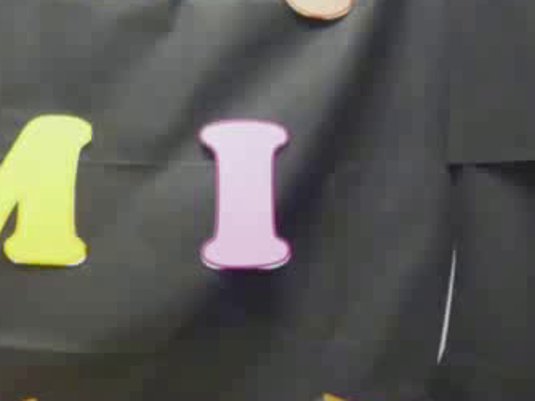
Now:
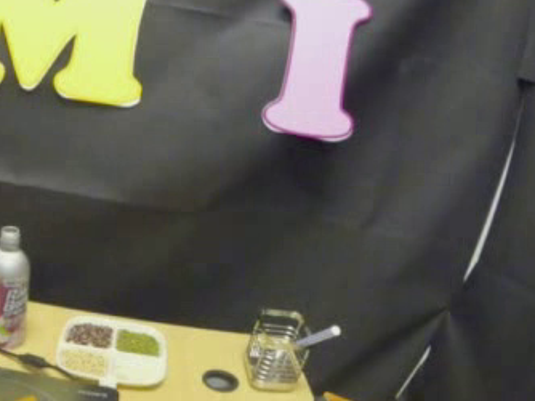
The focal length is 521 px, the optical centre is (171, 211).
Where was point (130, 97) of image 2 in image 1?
[76, 255]
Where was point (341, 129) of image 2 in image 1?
[279, 255]
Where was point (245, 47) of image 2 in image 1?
[176, 191]
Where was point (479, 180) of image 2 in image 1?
[429, 271]
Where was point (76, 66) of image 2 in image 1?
[22, 231]
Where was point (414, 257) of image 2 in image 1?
[380, 358]
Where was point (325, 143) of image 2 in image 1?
[267, 271]
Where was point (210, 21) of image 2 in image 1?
[139, 172]
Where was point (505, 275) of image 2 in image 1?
[473, 354]
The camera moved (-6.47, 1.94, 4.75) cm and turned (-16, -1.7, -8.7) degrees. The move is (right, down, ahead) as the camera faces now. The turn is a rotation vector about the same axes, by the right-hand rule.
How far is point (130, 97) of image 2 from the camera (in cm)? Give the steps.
In image 1: (76, 255)
Lens distortion: too large to triangulate
Estimated depth ≈ 84.9 cm
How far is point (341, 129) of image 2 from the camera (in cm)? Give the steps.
In image 1: (279, 255)
Lens distortion: too large to triangulate
Estimated depth ≈ 84.3 cm
